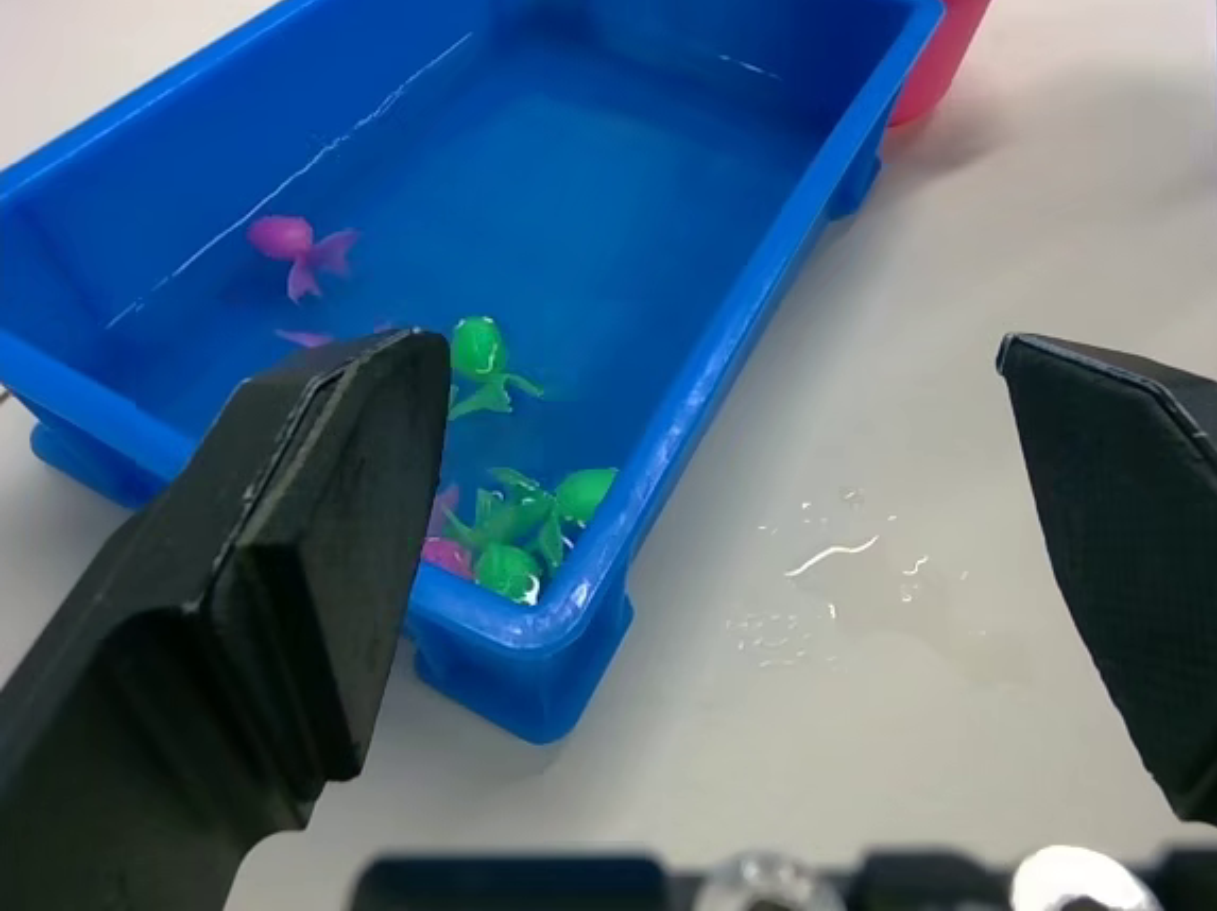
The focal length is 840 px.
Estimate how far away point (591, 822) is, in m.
0.217
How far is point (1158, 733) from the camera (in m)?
0.073
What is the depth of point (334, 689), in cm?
6.5
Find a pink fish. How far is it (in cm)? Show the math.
Location: (281, 236)
Edges: (260, 251), (347, 271)
Apparent size = √((347 − 260)² + (271 − 251)²) = 89 px
Real size ≈ 2.9 cm
Distance = focal length × real size ÷ apparent size = 840 × 2.9 ÷ 89 = 27.4 cm
